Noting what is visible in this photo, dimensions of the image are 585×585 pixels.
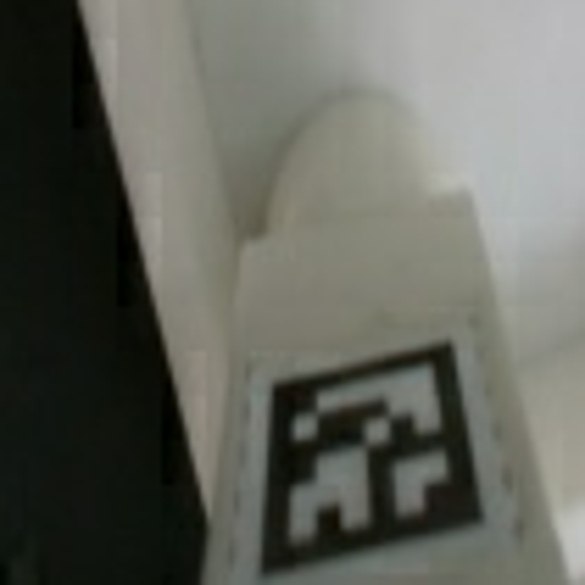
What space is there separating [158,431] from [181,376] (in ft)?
0.111

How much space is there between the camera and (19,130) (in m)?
0.144

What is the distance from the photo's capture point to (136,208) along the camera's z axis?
0.395 ft

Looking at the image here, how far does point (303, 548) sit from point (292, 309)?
2.8 centimetres

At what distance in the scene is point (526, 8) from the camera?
13.5cm

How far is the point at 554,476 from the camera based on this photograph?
0.427 feet

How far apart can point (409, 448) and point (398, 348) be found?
12 mm

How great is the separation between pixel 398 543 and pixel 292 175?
6.4cm

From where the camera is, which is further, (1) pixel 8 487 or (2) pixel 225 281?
(1) pixel 8 487

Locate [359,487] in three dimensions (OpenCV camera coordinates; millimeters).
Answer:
(6, 11, 86)

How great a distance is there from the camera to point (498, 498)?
0.080 meters

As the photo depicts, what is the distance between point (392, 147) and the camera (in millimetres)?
134

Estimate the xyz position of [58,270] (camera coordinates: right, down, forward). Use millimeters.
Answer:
(-39, -2, 150)

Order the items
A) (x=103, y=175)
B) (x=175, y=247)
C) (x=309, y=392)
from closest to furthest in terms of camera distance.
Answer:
(x=309, y=392) → (x=175, y=247) → (x=103, y=175)

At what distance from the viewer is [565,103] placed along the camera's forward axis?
0.139 metres

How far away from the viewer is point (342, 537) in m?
0.082

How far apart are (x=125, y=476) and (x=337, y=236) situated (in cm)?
6.0

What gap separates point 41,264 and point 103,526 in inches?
1.15

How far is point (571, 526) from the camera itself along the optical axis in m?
0.128

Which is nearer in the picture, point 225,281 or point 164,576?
point 225,281

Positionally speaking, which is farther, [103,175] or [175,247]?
[103,175]

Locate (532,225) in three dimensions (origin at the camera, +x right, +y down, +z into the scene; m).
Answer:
(0.040, -0.006, 0.144)

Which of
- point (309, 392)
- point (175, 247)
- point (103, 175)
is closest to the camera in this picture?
point (309, 392)
